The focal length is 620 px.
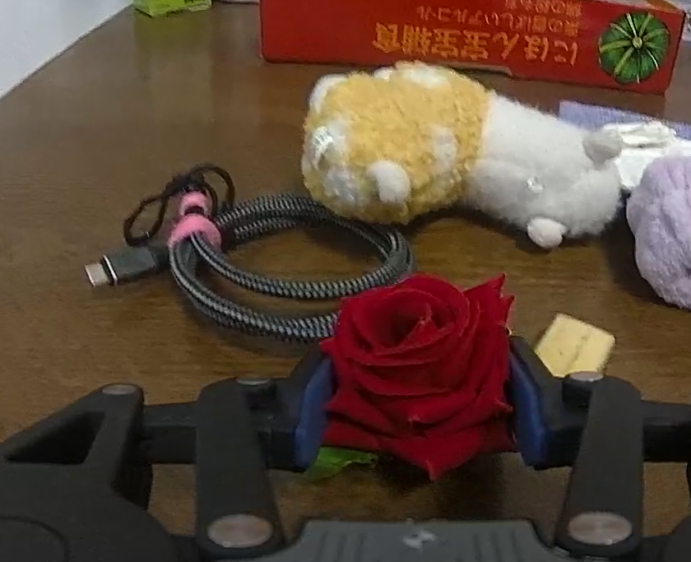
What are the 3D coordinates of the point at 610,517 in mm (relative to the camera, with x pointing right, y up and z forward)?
(30, -29, 63)

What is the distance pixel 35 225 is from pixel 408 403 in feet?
0.680

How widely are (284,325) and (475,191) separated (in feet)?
0.344

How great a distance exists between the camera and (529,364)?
0.122 m

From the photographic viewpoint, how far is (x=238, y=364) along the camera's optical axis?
19.2 cm

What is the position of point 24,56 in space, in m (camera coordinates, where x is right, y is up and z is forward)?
(-0.479, 0.306, 0.766)

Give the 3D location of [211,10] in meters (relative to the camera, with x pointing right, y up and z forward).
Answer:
(-0.148, 0.279, 0.594)

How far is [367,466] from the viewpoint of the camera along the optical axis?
0.162m

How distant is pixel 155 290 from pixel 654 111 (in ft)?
1.183

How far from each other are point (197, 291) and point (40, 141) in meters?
0.211

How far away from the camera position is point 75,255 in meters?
0.239

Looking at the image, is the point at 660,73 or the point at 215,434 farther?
the point at 660,73

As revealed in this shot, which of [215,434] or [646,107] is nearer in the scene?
[215,434]

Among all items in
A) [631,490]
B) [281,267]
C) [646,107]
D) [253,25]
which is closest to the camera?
[631,490]

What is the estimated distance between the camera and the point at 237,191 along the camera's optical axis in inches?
11.20

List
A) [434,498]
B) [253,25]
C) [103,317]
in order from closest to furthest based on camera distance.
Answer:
1. [434,498]
2. [103,317]
3. [253,25]

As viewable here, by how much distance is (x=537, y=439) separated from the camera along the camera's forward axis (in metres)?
0.102

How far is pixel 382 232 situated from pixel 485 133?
0.058m

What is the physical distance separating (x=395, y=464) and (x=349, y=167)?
98 millimetres

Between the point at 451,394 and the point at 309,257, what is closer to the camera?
the point at 451,394

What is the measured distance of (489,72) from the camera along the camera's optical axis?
0.430m

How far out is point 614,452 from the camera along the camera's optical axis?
0.077m

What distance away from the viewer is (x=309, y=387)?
4.74 inches
